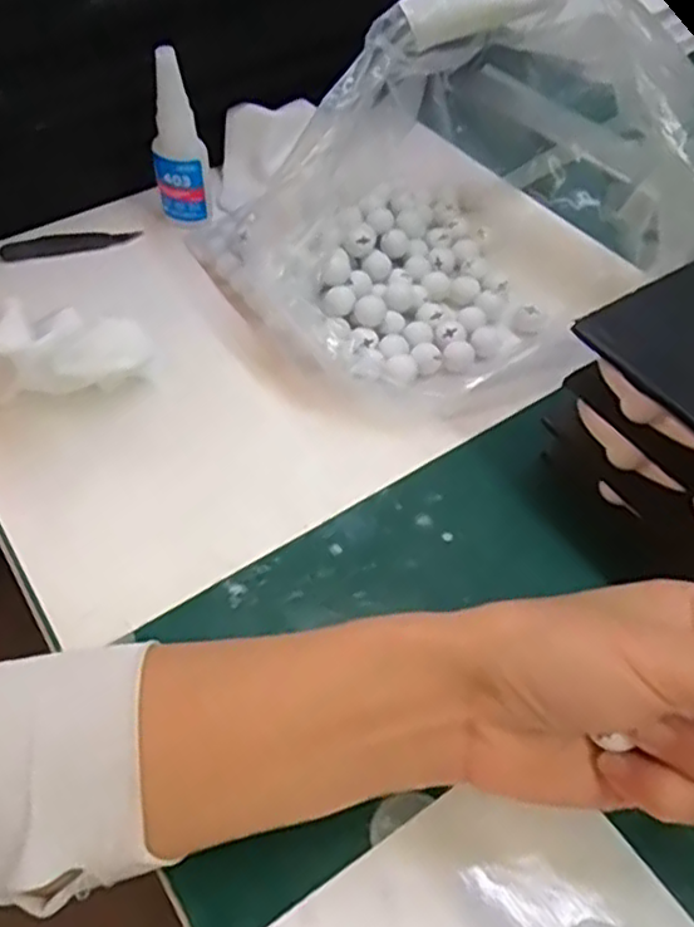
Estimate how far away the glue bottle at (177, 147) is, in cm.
47.1
